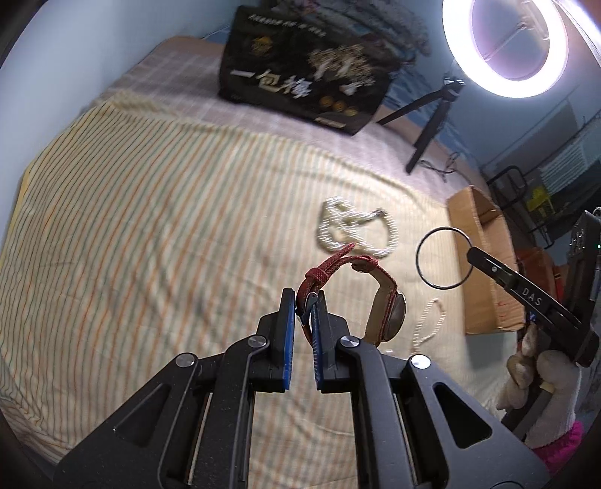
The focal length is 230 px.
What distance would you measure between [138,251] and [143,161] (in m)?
0.101

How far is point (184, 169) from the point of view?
0.700 feet

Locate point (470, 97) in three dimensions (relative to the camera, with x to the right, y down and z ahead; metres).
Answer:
(1.312, -1.076, 1.179)

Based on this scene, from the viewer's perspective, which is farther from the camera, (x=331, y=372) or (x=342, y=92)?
(x=342, y=92)

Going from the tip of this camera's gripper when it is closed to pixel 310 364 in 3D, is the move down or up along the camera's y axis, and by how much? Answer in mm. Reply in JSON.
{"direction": "down", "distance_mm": 80}

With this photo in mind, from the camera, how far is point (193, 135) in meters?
0.233

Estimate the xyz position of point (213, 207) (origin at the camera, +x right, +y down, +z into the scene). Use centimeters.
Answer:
(-8.4, -2.9, 21.2)

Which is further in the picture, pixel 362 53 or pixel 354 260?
pixel 362 53

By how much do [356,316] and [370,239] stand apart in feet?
0.314

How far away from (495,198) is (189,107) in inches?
89.74

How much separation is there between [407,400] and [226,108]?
1.137 ft

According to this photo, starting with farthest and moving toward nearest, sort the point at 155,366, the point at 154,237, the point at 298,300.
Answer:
the point at 154,237 > the point at 155,366 > the point at 298,300

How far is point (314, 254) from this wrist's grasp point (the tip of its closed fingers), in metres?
0.106

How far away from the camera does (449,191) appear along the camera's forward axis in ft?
1.370

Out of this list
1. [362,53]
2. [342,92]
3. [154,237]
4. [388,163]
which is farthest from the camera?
[388,163]

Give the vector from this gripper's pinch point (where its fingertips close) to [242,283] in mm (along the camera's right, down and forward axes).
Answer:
(-50, 5, 65)

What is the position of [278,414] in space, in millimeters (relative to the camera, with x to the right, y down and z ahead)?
(-19, 155, 159)

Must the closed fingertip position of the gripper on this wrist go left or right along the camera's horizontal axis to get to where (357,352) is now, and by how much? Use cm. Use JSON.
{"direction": "right", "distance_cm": 1.9}

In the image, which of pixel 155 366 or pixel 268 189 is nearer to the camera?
pixel 155 366

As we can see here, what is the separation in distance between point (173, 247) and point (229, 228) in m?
0.056

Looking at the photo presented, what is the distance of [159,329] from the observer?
0.152 m

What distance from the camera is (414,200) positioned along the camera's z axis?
33.5 cm

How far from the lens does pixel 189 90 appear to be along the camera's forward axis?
0.268 m

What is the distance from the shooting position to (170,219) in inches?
7.44

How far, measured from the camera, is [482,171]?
1.689 meters

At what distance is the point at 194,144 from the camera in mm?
229

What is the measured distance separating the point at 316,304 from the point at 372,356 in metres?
0.044
